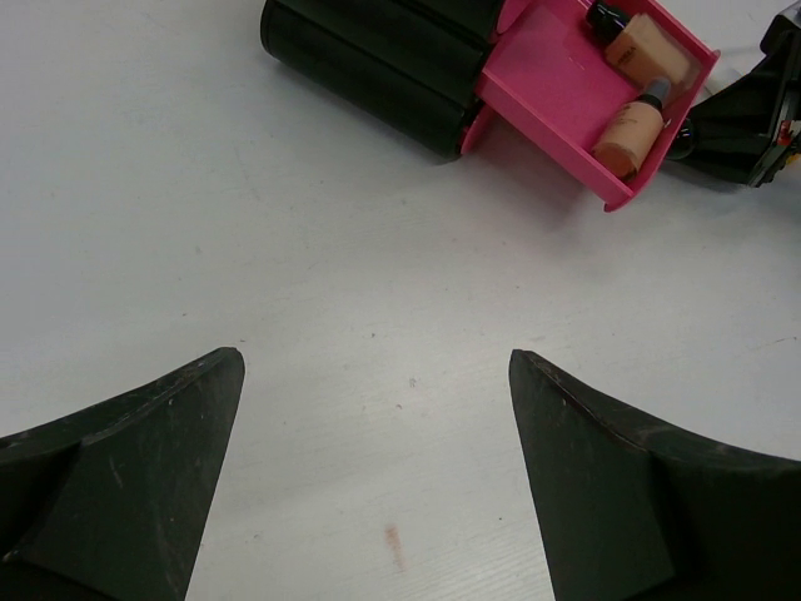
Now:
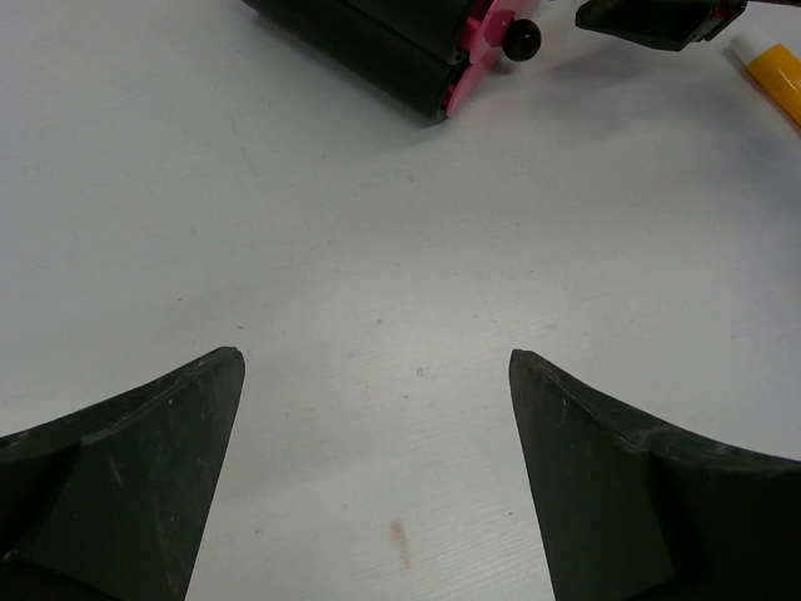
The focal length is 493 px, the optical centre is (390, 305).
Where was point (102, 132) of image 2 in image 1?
[112, 159]
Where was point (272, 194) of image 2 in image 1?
[271, 216]
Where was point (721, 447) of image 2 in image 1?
on the gripper
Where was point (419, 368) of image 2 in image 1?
[412, 379]
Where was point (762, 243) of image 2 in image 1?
[736, 260]
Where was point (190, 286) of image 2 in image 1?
[194, 302]
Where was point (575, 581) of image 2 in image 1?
on the gripper
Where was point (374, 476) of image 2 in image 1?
[369, 482]
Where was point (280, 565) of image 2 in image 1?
[278, 569]
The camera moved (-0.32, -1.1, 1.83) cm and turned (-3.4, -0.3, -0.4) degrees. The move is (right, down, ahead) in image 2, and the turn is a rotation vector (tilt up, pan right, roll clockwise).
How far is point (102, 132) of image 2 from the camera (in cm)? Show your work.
Match in image 1: (112, 159)
Lens distortion: small
Without the rotation = (112, 159) rotated by (3.4, 0.3, 0.4) degrees = (111, 125)
Disparity in x = 111 - 102 = 9 px, too small to triangulate
Depth by eye ≈ 37.1 cm
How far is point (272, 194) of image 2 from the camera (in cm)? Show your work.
Match in image 1: (271, 216)
Lens distortion: small
Without the rotation = (271, 216) rotated by (3.4, 0.3, 0.4) degrees = (273, 185)
Disparity in y = 185 - 194 = -9 px, too small to triangulate
Depth by eye ≈ 36.7 cm
